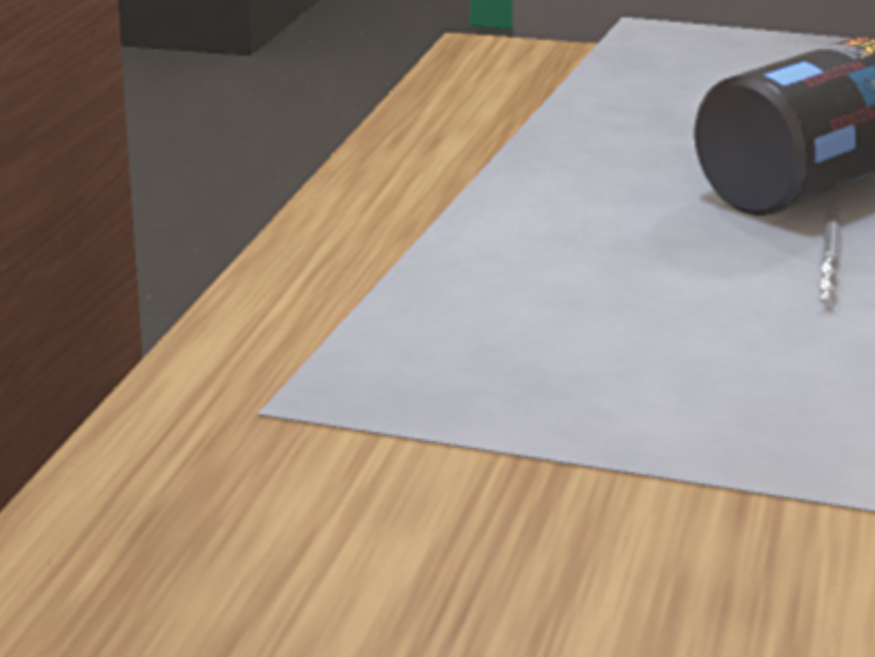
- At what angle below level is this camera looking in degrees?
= 25
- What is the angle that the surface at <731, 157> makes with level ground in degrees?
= 90
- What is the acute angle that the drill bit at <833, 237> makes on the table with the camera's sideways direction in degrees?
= 78
